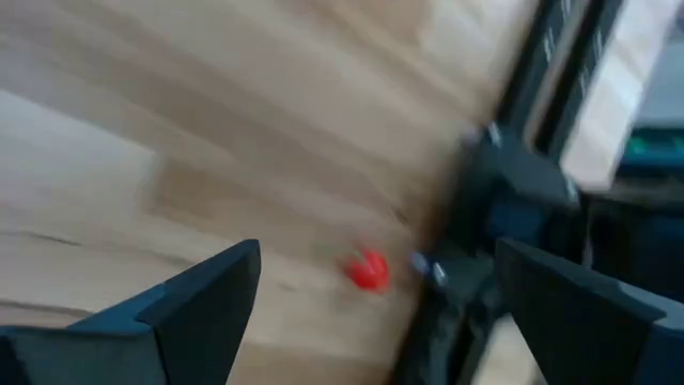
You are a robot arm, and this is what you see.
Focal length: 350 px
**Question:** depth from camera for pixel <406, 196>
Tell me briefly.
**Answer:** The distance from the camera to pixel <406, 196> is 28.8 cm.

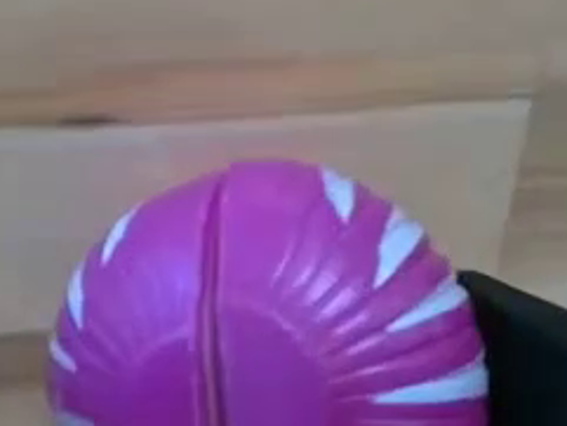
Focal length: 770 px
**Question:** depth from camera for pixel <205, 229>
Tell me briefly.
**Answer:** The distance from the camera to pixel <205, 229> is 8.5 cm.

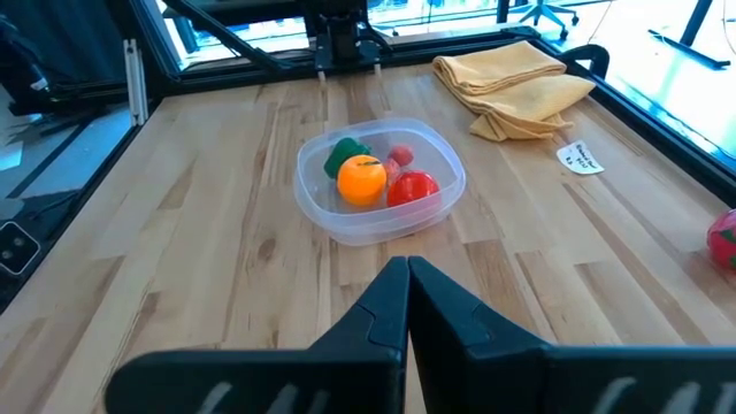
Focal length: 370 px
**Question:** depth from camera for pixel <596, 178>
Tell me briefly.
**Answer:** The distance from the camera to pixel <596, 178> is 43.7 cm.

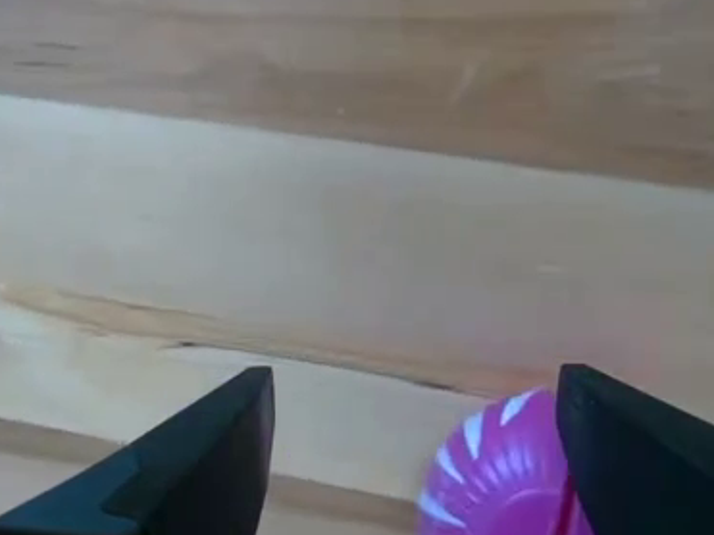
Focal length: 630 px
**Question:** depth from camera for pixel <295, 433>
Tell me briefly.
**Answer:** The distance from the camera to pixel <295, 433> is 15.4 cm.

